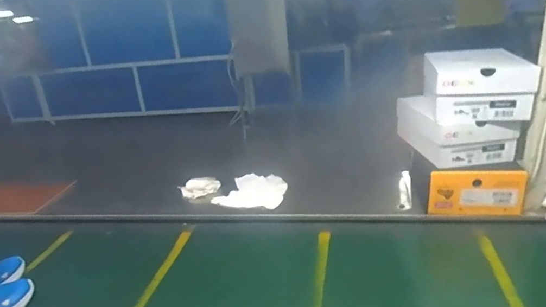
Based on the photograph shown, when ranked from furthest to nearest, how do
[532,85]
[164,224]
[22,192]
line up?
[22,192] > [164,224] > [532,85]

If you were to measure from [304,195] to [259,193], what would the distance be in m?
0.415

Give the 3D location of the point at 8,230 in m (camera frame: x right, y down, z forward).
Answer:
(-0.772, 0.226, 1.203)

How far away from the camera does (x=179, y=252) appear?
1.011 m

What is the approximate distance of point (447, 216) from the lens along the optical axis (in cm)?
97.4

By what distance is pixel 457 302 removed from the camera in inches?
36.12

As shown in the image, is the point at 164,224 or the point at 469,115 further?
the point at 164,224

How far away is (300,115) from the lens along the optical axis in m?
1.645

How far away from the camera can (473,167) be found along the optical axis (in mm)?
974

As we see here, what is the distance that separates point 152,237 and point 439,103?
0.753 metres

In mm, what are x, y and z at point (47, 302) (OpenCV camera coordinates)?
(-489, 324, 887)

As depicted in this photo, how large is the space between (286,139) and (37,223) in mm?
982

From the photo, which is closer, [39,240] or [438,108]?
[438,108]

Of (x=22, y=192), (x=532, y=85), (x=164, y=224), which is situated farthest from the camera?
(x=22, y=192)

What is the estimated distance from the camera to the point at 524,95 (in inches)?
35.51

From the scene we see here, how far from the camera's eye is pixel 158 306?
99.6cm

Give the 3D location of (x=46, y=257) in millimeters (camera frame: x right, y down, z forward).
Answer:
(-562, 261, 1022)

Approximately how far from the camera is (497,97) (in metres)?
0.911

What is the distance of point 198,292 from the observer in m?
1.007

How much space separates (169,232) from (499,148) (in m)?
0.815

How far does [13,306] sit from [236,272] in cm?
47.2

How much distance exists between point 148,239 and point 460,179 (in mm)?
758

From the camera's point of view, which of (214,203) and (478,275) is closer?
(478,275)
